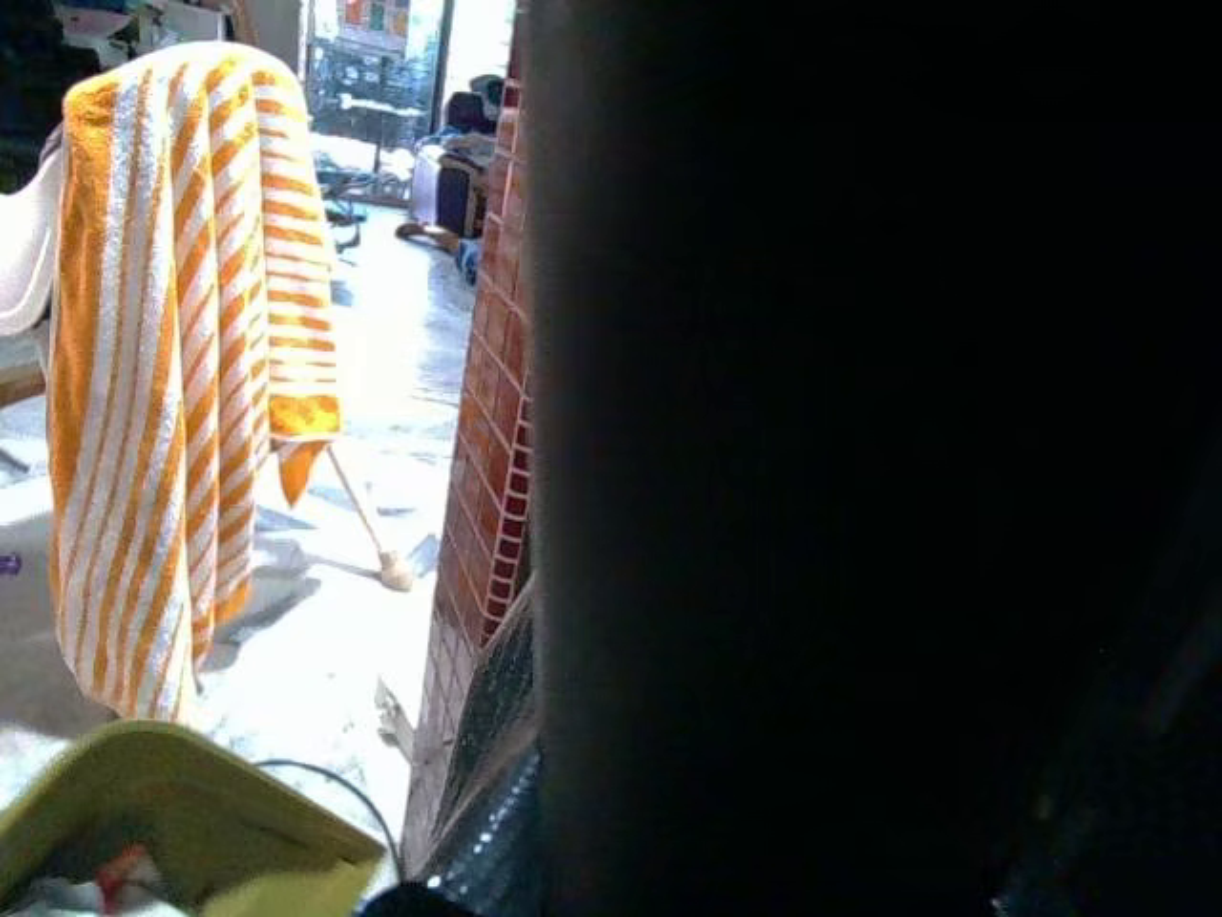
the red brick pillar-the striped orange-and-white towel closer to camera:
the red brick pillar
the striped orange-and-white towel span:
785 mm
width of the striped orange-and-white towel:
351 mm
